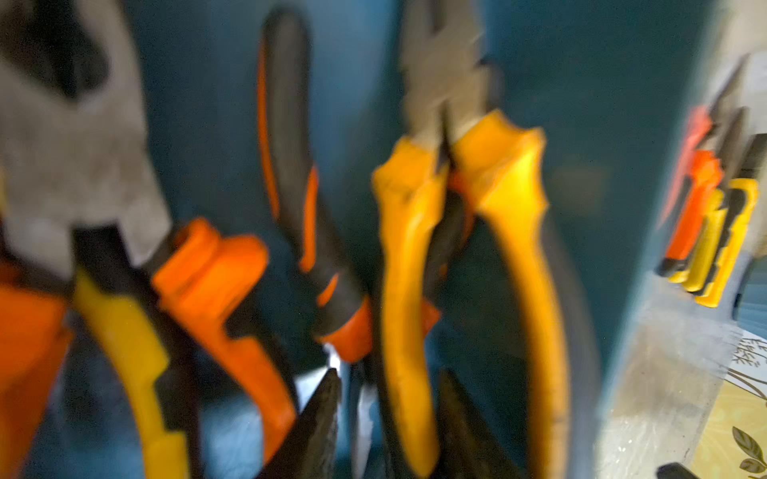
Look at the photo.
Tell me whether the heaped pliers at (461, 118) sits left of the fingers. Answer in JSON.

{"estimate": false}

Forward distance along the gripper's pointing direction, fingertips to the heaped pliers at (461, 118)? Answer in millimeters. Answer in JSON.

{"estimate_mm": 11}

